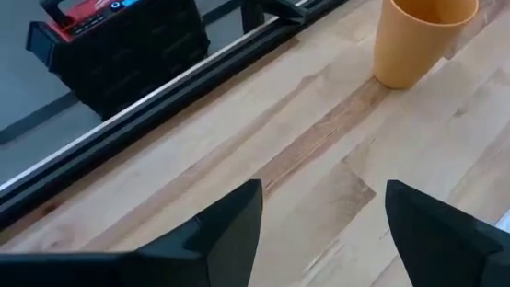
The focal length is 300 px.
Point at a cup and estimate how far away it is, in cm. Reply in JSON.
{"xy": [430, 3], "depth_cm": 29.1}
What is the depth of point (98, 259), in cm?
3.4
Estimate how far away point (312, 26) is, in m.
0.373
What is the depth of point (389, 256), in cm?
25.3
